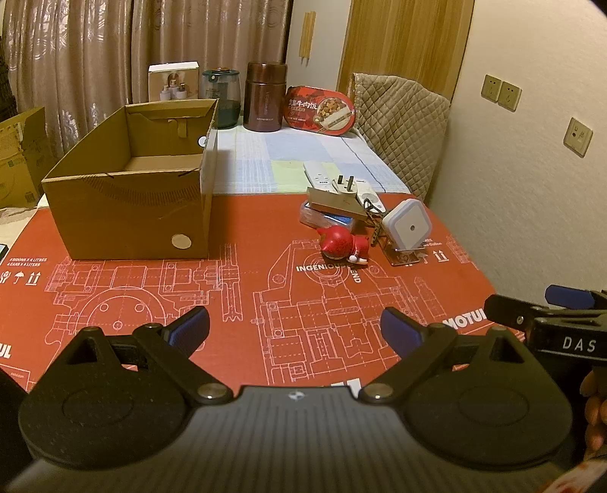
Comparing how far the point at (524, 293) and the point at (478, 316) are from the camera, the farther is the point at (524, 293).
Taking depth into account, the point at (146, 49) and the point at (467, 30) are 1.535m apart.
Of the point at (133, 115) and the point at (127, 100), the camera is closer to the point at (133, 115).
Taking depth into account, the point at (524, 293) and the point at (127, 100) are 2.073m apart.
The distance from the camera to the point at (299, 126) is 0.774m.
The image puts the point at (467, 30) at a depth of 0.710m.
